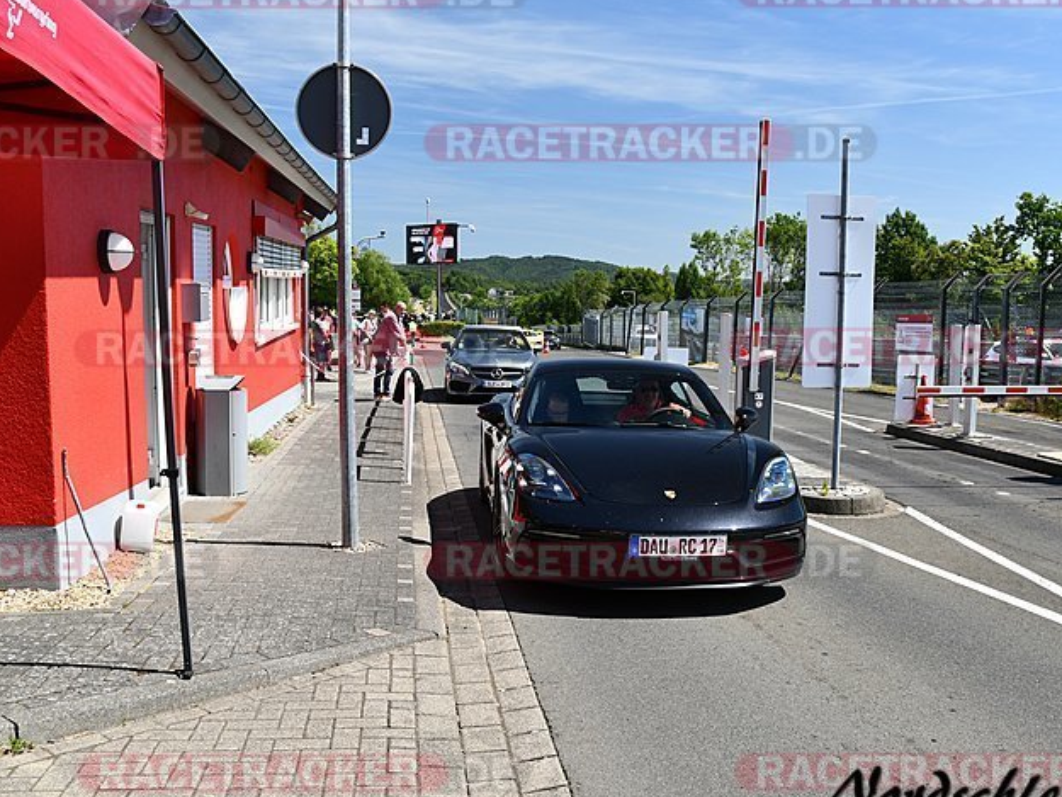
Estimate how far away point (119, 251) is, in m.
6.637
